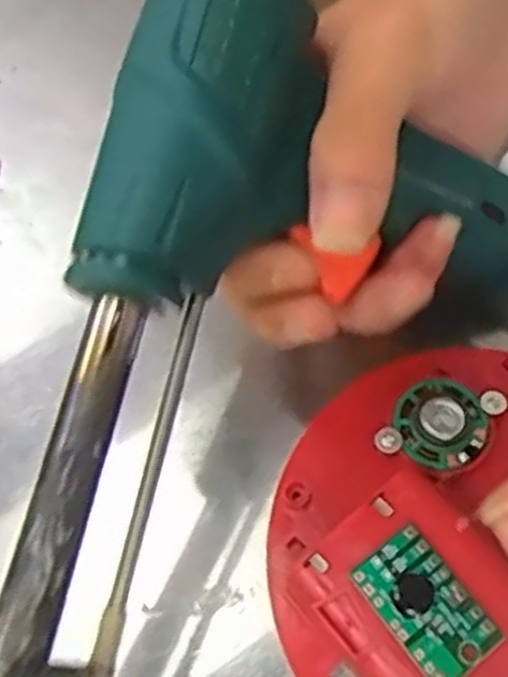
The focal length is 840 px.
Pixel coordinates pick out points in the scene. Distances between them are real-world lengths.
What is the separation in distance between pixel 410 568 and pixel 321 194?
0.101m

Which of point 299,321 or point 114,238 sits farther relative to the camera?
point 299,321

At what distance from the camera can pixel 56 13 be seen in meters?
0.371

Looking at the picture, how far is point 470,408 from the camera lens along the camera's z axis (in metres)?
0.255

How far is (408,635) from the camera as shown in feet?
0.715

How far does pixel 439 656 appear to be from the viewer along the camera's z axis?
21.5 centimetres

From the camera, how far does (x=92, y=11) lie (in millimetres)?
371

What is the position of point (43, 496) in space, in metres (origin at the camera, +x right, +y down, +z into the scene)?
(-0.043, 0.032, 0.184)

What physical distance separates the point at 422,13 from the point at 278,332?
0.092 meters

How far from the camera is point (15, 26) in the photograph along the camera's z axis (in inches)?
14.38

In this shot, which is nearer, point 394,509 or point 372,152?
point 372,152

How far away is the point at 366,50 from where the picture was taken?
21.0 cm

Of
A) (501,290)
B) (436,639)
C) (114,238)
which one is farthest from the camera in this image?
(501,290)

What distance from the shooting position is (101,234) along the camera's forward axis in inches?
7.55

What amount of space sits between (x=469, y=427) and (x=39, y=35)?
24.8cm

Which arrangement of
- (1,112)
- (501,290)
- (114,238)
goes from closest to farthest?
(114,238) → (501,290) → (1,112)

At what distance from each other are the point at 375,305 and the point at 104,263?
0.240 ft

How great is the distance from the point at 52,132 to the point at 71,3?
0.081 meters

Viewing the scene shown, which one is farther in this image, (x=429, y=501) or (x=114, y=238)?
(x=429, y=501)

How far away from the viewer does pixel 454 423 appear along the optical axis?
24.9 cm

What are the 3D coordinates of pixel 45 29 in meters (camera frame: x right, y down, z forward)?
(-0.090, -0.135, 0.365)

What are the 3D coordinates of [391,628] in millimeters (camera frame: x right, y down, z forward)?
(35, 73, 219)
